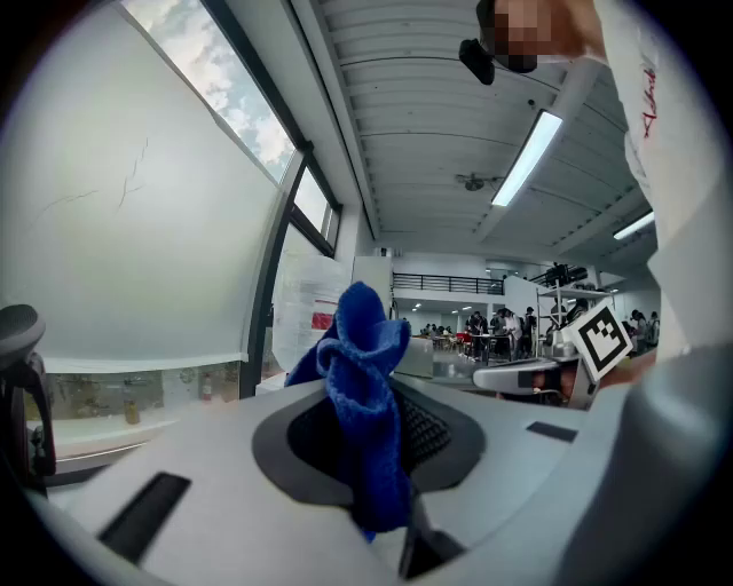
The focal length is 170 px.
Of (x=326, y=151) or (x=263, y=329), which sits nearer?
(x=263, y=329)

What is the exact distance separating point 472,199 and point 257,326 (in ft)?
9.421

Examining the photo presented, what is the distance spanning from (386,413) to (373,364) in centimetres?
2.6

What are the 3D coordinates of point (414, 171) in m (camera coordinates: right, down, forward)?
(0.567, -1.452, 1.782)

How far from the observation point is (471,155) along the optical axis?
4.541 feet

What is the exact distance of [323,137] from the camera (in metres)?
1.191

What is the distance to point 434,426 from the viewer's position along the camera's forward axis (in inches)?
2.37

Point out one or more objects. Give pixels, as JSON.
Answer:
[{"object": "blue cloth", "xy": [367, 401]}]

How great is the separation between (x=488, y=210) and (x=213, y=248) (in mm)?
3191

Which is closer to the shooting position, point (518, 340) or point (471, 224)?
point (471, 224)

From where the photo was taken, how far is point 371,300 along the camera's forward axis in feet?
0.395

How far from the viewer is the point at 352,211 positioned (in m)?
2.113

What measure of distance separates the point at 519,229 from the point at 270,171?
3.690m

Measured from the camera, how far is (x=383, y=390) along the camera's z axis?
81 millimetres

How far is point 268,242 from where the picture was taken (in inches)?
40.63

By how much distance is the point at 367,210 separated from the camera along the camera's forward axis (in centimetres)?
241.7

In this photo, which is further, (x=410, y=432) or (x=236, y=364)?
(x=236, y=364)

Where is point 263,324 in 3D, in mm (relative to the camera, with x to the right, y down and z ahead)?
(-639, 203, 976)
